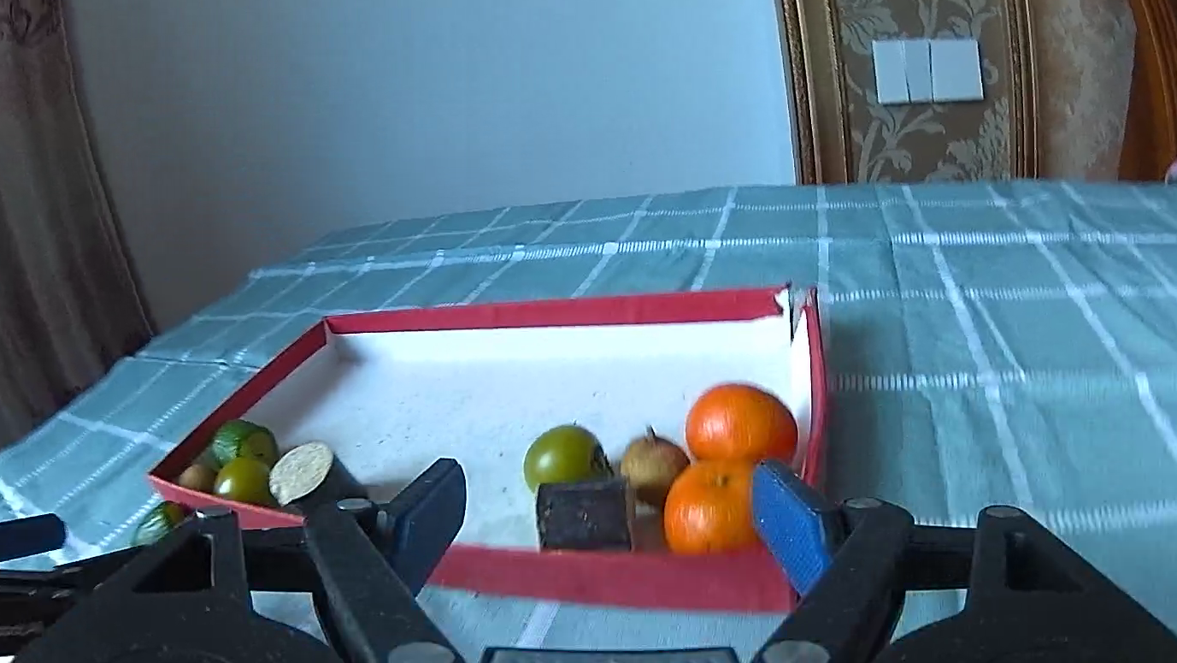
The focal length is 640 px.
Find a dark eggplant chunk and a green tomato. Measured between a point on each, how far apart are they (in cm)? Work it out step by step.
Dark eggplant chunk: at (585, 514), depth ~ 21.4 cm
Green tomato: at (563, 456), depth ~ 24.5 cm
Difference in the image plane ~ 1.7 cm
Depth difference = 24.5 - 21.4 = 3.1 cm
Total distance = sqrt(difference in the image plane**2 + depth difference**2) = sqrt(1.7**2 + 3.1**2) = 3.5 cm
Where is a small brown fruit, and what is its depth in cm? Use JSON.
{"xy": [653, 463], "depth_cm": 24.3}
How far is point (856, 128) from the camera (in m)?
0.812
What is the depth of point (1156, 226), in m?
0.410
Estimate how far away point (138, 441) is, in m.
0.368
